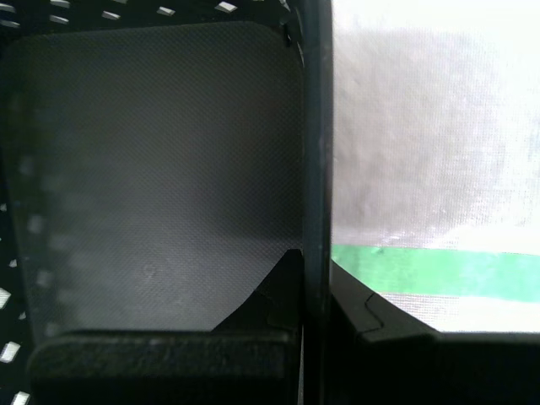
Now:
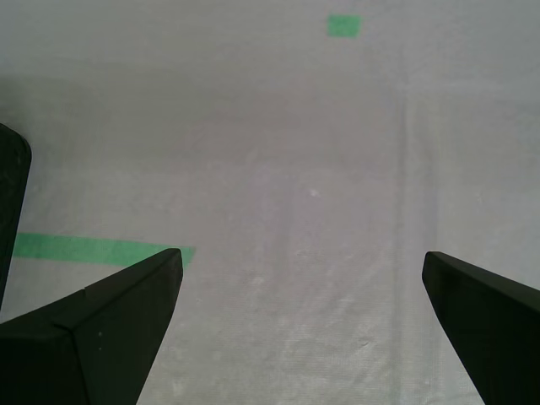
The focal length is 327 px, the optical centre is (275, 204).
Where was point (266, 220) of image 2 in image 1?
out of view
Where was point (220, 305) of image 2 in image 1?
out of view
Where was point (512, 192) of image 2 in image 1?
out of view
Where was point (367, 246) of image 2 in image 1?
out of view
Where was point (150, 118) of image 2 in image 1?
out of view
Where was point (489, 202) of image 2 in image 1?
out of view
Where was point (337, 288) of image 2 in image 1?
out of view
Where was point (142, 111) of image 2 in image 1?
out of view
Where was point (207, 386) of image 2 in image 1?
out of view
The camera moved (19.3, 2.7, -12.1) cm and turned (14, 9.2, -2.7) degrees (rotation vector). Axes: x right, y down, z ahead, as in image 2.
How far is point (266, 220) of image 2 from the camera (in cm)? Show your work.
In image 1: out of view, so can't triangulate
Depth ≈ 26.0 cm
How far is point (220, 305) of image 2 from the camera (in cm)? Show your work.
In image 1: out of view, so can't triangulate
Depth ≈ 24.9 cm
